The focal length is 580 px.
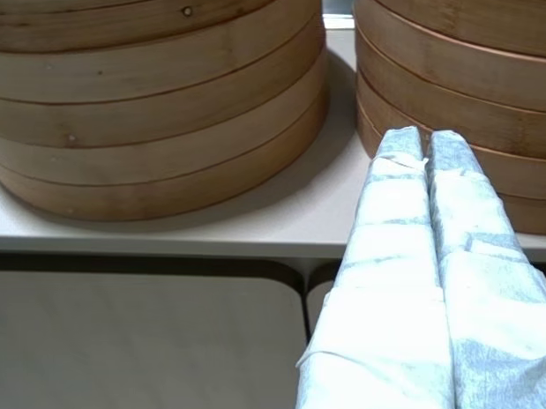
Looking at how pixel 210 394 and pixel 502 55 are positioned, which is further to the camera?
pixel 210 394

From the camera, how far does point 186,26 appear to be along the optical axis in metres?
0.31

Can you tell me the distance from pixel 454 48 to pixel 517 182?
0.297 ft

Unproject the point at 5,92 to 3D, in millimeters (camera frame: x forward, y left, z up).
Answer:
(339, 142, 61)

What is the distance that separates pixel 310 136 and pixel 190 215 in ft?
0.34

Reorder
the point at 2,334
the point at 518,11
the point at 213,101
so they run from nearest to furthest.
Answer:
the point at 518,11 < the point at 213,101 < the point at 2,334

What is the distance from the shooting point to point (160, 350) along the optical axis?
48.2 centimetres

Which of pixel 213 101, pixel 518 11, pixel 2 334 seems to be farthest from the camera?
pixel 2 334

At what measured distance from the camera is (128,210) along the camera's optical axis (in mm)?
393

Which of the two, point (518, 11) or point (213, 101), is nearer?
point (518, 11)

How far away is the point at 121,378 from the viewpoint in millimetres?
526

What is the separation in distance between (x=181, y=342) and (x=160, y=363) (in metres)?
0.04

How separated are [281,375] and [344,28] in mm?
317

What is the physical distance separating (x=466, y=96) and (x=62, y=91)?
21.7 cm

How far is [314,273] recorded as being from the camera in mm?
399

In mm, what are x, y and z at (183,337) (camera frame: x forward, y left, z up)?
(462, 65, -101)

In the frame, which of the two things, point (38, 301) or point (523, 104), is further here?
point (38, 301)

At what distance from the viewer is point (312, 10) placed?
1.208ft

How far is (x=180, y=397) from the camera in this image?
1.761 feet

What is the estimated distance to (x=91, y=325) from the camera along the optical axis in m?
0.47

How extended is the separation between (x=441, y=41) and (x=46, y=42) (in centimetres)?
20.1

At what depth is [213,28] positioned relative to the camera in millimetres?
318

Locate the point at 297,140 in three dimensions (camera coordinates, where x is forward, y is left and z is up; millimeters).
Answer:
(409, -19, 44)
